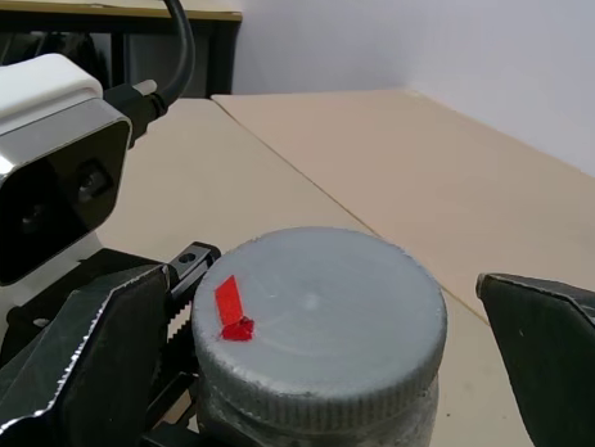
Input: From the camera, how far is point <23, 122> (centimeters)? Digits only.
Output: 11.5
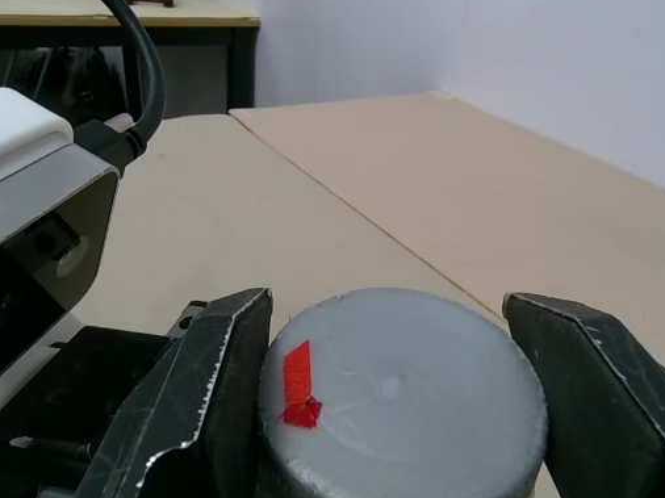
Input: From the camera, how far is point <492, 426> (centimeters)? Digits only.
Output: 7.3
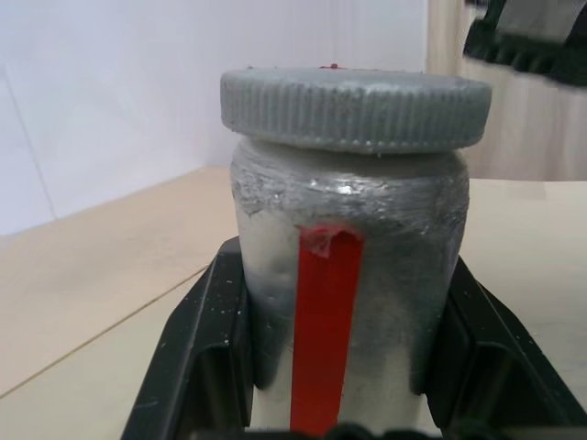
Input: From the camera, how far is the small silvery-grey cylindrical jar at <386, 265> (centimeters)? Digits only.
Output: 5.7
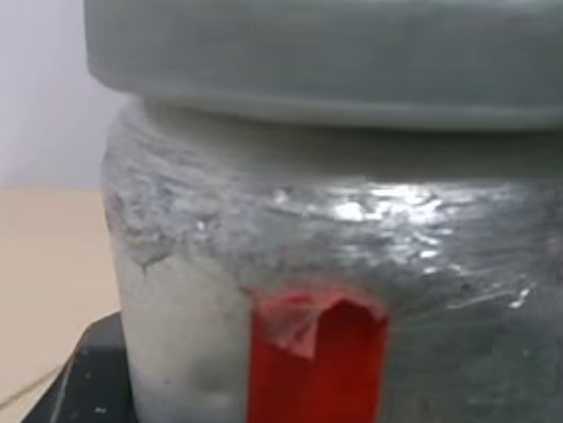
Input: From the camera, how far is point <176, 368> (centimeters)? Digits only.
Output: 6.2
